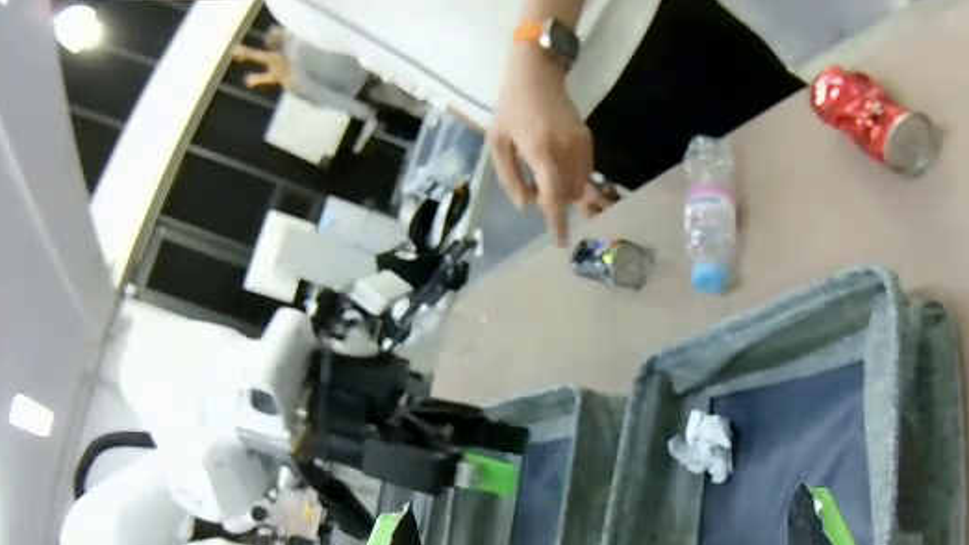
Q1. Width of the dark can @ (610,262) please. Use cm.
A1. 5.3 cm

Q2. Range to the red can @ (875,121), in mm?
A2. 475 mm

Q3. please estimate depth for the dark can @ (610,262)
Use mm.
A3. 754 mm

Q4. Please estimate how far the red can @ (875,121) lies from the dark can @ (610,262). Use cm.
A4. 35.1 cm

